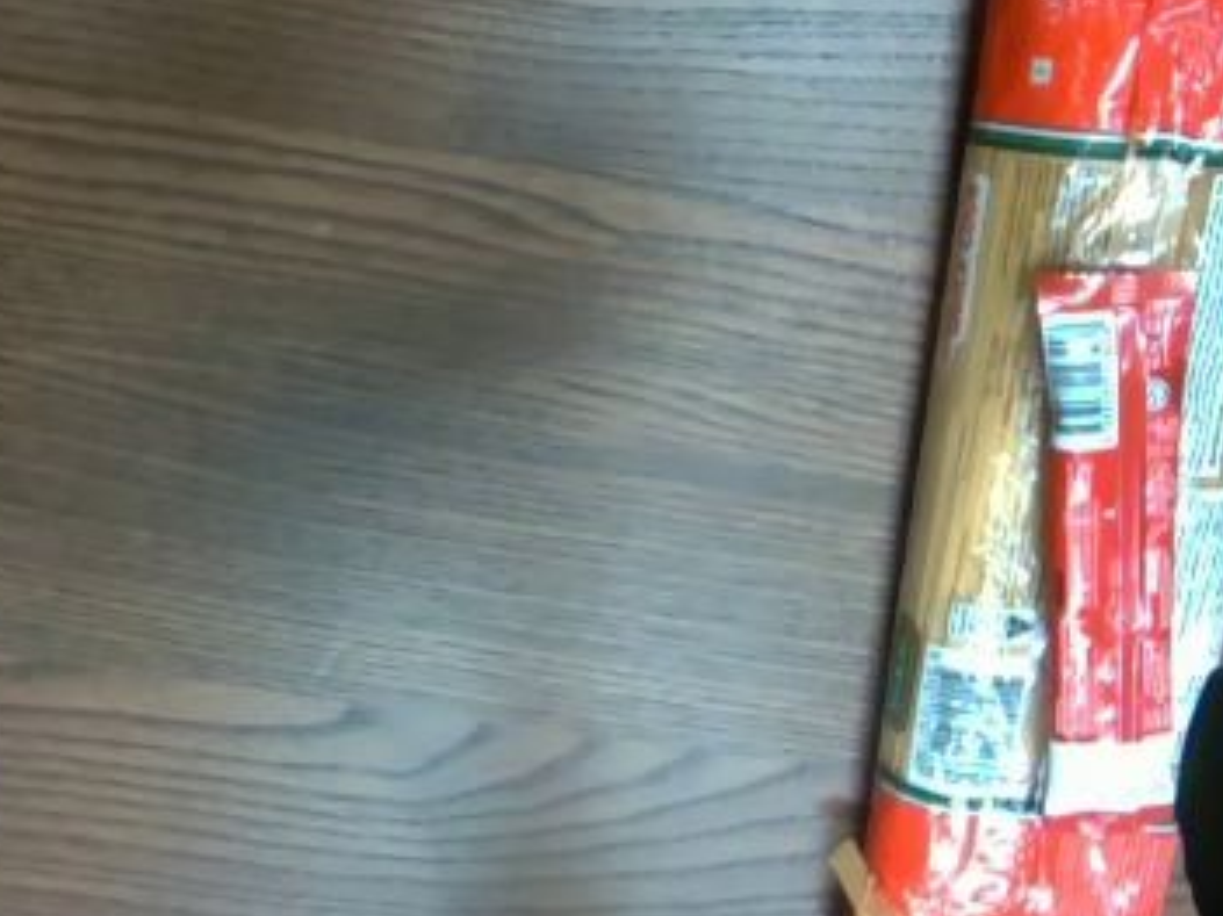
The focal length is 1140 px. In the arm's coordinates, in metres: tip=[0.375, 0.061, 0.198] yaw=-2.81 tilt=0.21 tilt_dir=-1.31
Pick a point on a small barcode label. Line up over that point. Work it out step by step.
Small barcode label: pixel (1074, 332)
Spot straight below the gripper: (552, 267)
Offset right in the image ≈ 0.120 m
Offset up in the image ≈ -0.005 m
Image right, in the arm's axes = (cos(yaw), sin(yaw)) = (cos(-2.81), sin(-2.81)) = (-0.946, -0.326)
Image up, in the arm's axes = (-sin(yaw), cos(yaw)) = (0.326, -0.946)
Move = offset right × image right + offset up × image up = 0.120 × (-0.946, -0.326) + (-0.005) × (0.326, -0.946) = (-0.115, -0.034) m
Target = tip + move = (0.375, 0.061) + (-0.115, -0.034) = (0.260, 0.027) m
Length of the move = √((-0.115)² + (-0.034)²) = 0.120 m
Lined up to begin with (within 0.02 m)? 0.120 ≥ 0.02, so no
